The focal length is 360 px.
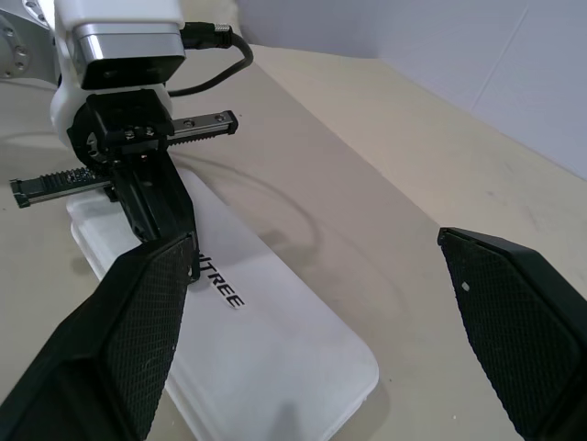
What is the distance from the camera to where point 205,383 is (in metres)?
0.17

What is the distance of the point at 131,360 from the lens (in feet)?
0.21

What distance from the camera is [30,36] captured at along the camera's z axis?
0.20 metres

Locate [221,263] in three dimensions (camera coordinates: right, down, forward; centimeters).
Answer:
(-4.0, 2.7, 21.8)

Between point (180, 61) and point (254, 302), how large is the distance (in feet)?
0.42

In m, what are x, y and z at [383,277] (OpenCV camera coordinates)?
(0.074, 0.045, 0.282)

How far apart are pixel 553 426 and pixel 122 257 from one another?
8.6cm

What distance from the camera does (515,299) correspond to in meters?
0.07

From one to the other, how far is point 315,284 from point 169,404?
0.12 meters

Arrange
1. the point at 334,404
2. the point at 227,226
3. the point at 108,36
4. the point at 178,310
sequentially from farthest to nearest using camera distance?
the point at 227,226 > the point at 334,404 > the point at 108,36 > the point at 178,310

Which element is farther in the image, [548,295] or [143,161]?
[143,161]

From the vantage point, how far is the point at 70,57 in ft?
0.49

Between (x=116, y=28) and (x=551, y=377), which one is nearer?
(x=551, y=377)

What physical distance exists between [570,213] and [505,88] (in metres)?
0.32

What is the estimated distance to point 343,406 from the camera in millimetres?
179

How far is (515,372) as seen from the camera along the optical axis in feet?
0.23

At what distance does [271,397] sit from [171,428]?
47 mm

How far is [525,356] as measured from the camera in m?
0.07

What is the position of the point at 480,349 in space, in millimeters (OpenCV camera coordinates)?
(44, 30, 83)

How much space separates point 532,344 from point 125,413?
73mm

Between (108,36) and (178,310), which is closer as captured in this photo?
(178,310)

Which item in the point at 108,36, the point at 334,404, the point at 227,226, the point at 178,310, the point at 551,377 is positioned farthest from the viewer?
the point at 227,226

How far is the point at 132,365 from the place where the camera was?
6.4cm
